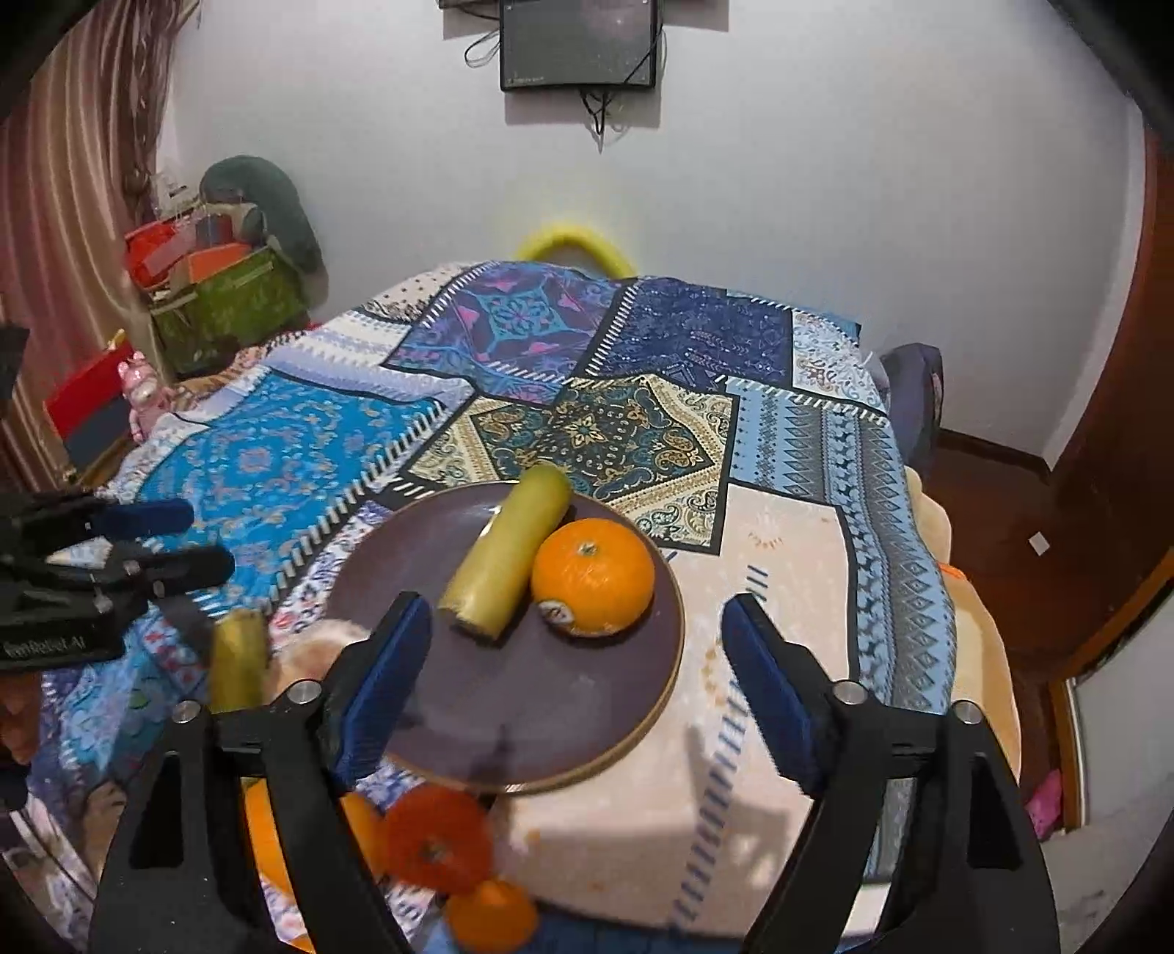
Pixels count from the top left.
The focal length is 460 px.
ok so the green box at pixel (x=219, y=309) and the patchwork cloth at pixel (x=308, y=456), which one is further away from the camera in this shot green box
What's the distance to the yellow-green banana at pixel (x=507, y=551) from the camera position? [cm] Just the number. 23.2
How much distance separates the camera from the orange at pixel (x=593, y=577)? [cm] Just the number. 21.1
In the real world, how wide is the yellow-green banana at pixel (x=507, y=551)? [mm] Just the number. 33
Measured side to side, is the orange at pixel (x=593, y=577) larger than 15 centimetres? nope
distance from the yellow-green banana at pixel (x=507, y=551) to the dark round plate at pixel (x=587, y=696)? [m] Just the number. 0.085
